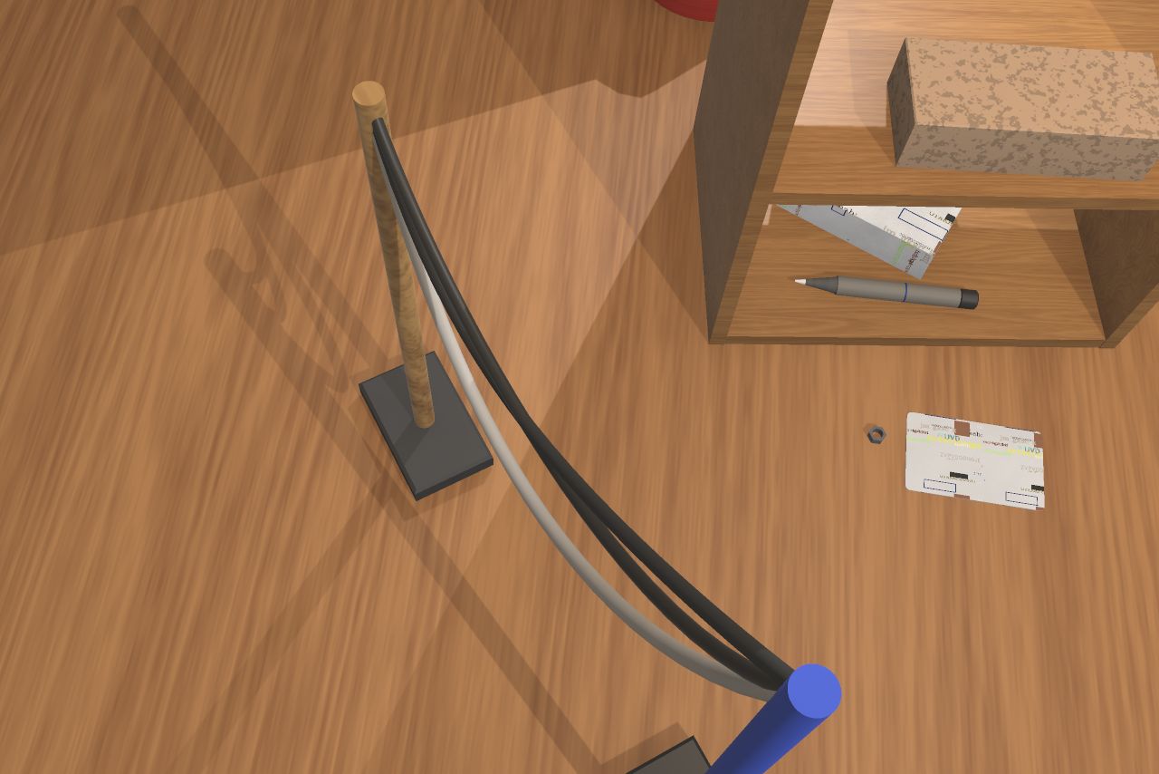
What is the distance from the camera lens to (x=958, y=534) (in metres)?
0.709

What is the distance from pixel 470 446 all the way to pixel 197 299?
0.212 metres

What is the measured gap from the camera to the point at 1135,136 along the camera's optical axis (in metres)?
0.598

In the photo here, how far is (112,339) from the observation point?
0.744 m

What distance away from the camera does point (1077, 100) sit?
607mm

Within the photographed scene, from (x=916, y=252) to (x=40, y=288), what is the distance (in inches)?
22.40

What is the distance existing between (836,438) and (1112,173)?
22.1 cm

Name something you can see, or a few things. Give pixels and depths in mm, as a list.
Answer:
- box (1024, 110): 602 mm
- card (974, 461): 730 mm

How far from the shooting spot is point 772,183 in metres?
0.608

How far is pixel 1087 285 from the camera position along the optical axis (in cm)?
78.2

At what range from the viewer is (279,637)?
662 mm

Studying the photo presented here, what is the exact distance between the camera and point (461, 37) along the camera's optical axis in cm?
87.1

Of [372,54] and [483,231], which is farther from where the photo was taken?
[372,54]

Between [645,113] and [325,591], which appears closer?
[325,591]

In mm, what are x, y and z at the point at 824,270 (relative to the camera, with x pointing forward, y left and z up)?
(779, -163, 78)

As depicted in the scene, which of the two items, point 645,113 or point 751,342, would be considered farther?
point 645,113

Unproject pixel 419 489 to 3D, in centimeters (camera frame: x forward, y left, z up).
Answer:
(69.1, 9.5, -6.1)

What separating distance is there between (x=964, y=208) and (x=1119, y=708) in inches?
13.36
